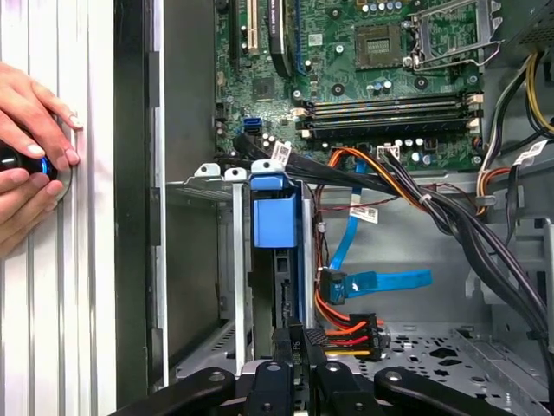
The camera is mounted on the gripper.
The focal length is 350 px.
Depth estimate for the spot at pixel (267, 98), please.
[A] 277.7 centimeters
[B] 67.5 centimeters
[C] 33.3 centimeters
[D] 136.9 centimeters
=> C
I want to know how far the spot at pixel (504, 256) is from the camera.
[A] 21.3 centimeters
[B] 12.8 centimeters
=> A
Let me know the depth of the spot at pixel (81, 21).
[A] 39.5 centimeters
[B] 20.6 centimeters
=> A
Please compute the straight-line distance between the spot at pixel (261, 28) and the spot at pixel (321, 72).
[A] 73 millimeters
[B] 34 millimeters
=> A
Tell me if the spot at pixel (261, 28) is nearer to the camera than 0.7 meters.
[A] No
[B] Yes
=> B
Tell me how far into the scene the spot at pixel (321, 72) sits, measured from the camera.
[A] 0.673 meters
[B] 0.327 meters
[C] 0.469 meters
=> B
